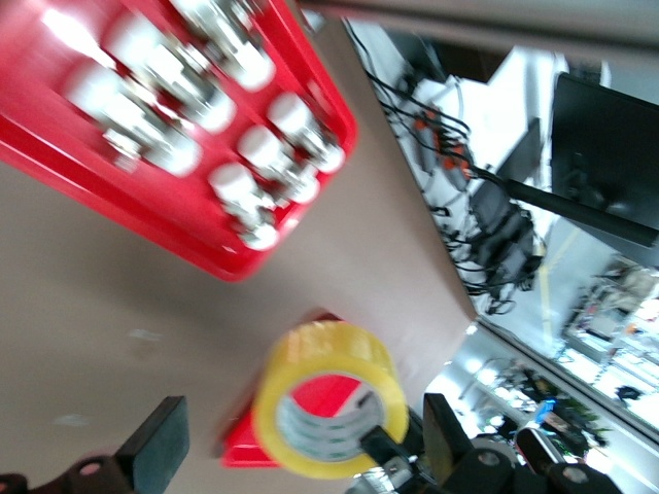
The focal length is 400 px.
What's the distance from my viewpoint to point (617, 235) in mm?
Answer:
790
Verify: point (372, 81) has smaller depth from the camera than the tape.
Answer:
no
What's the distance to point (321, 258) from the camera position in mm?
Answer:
638
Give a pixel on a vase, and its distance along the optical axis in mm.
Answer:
vase not visible
